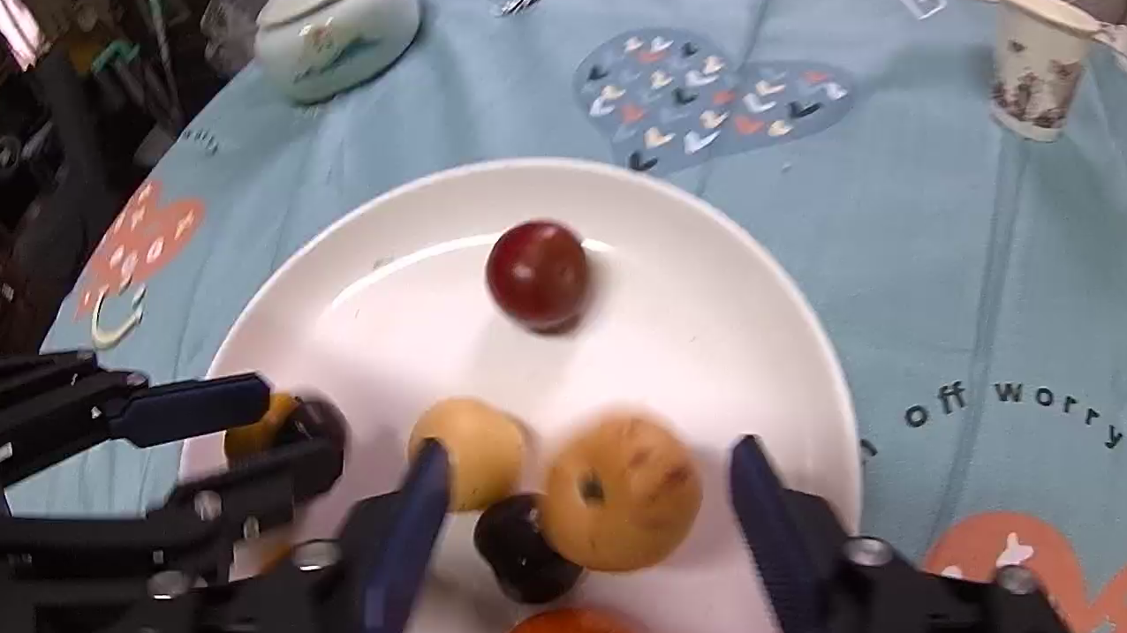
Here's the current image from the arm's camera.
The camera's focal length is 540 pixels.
If I add a logo on one half, which half keeps it off the part of the white plate located at [381, 320], left or right? Answer: right
Suppose a person claims the dark fruit located at [539, 276] is farther from the lens than the tan fruit located at [617, 507]. Is that person wrong or right? Answer: right
If a photographer sorted just the dark fruit located at [539, 276] and the tan fruit located at [617, 507] into near and far layers, would the tan fruit located at [617, 507] go in the background or the foreground? Answer: the foreground
